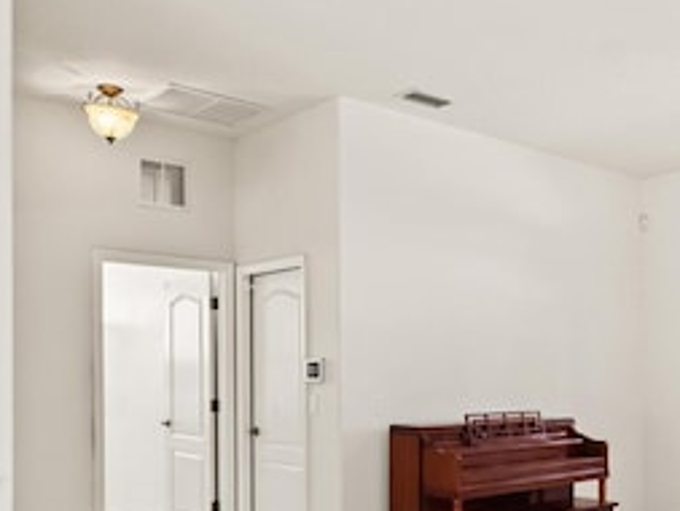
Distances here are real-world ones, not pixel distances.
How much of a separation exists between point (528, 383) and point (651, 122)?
195cm

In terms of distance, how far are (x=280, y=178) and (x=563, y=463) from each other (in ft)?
8.44

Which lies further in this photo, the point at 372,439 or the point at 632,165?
the point at 632,165

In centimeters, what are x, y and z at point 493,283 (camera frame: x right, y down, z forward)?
(106, 20, 572)

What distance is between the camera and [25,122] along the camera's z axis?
18.0 feet

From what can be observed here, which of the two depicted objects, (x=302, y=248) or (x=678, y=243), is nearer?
(x=302, y=248)

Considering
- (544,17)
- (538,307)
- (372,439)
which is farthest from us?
(538,307)

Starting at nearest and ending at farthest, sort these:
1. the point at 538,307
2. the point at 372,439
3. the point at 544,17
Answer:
1. the point at 544,17
2. the point at 372,439
3. the point at 538,307

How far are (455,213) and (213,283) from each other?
1753 mm

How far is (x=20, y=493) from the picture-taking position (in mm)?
5205

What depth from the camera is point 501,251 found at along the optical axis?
5.81 meters

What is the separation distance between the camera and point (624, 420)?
6385 mm

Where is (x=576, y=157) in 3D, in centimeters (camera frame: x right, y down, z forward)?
(179, -74, 624)

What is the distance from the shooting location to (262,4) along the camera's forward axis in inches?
158

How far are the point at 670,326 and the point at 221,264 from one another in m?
3.46

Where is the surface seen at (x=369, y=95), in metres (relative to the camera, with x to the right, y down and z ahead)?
(0.20, -0.92, 5.13)

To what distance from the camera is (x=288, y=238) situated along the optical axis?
18.1 feet

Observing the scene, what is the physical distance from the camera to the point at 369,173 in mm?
5236

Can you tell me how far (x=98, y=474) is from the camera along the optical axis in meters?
5.44

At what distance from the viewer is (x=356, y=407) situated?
499 cm

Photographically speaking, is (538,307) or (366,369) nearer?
(366,369)

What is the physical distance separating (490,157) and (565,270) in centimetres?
106

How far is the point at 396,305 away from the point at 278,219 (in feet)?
3.27
